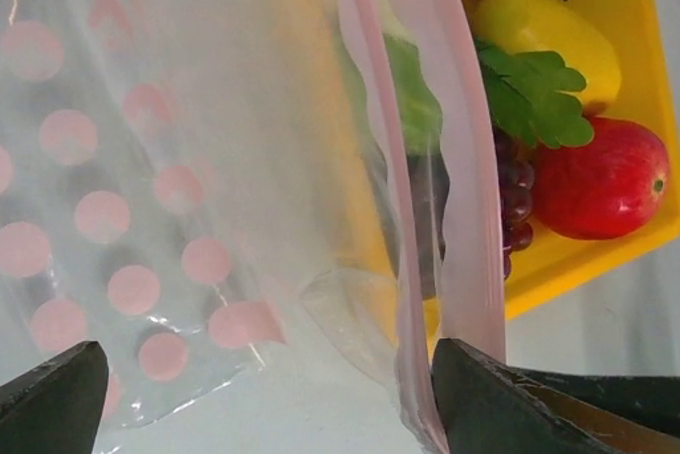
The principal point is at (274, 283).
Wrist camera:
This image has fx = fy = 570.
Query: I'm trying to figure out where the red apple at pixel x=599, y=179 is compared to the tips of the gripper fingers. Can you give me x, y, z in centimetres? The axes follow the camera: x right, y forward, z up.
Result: (19.7, 19.1, 8.1)
